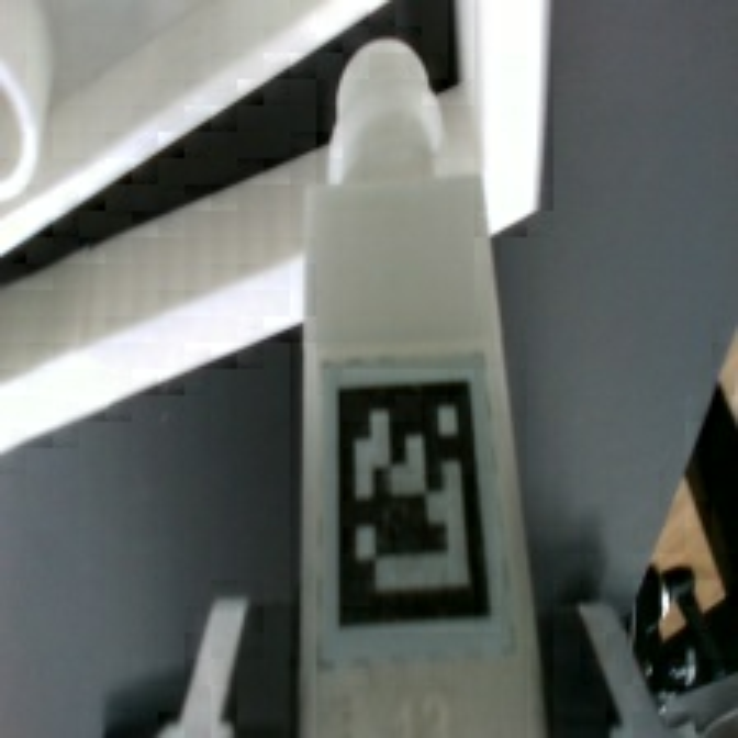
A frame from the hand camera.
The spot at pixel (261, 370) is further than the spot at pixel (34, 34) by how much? About 10.2 centimetres
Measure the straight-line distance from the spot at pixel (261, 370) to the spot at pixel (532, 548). About 24.8 centimetres
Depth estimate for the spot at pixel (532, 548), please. About 40.9 centimetres
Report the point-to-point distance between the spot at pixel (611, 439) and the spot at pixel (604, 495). About 4.6 centimetres
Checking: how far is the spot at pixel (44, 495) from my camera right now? About 27.4 centimetres
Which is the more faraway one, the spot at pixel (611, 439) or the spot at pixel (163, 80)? The spot at pixel (611, 439)
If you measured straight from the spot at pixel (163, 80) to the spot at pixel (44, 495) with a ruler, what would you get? About 18.0 centimetres
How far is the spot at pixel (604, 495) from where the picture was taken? About 38.6 centimetres
